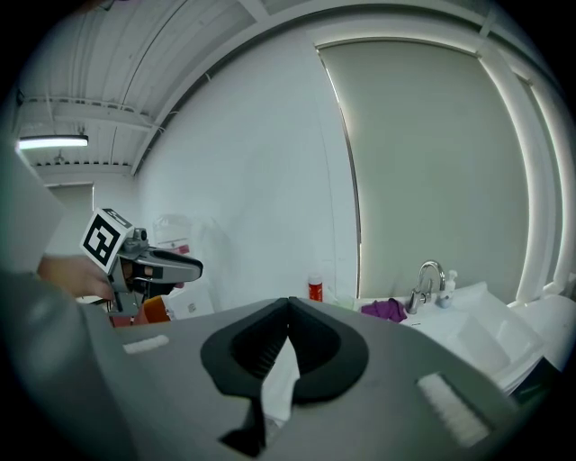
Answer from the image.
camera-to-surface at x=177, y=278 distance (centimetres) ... 14.2
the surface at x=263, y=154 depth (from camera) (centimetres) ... 64.9
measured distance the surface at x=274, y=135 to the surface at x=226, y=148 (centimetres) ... 35.2
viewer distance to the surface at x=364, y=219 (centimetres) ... 62.8
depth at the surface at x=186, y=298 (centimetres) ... 70.4
